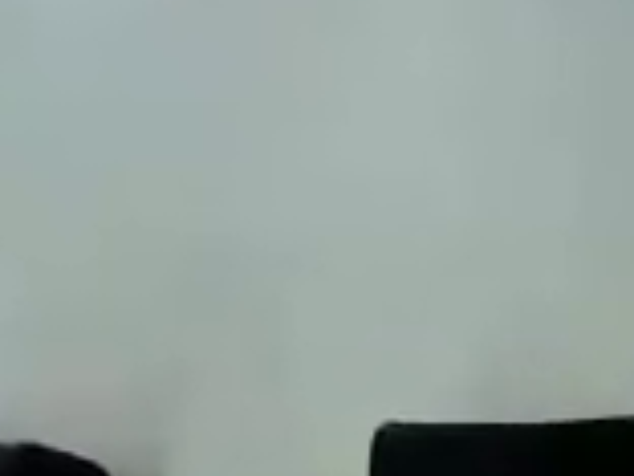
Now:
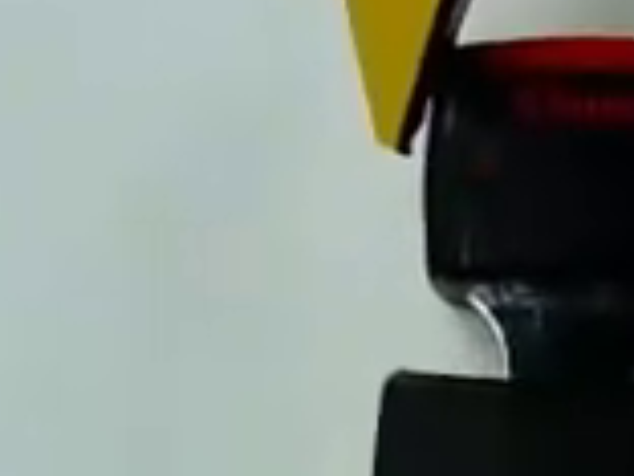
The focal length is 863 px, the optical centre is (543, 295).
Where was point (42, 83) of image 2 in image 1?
out of view
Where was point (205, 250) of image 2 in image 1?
out of view
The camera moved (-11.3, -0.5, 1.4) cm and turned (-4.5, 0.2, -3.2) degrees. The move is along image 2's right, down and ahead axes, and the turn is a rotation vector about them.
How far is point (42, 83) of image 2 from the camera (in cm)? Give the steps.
Same point in image 1: out of view, so can't triangulate
Estimated depth ≈ 18.2 cm
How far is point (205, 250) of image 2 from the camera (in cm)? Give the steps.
Same point in image 1: out of view, so can't triangulate
Estimated depth ≈ 16.1 cm
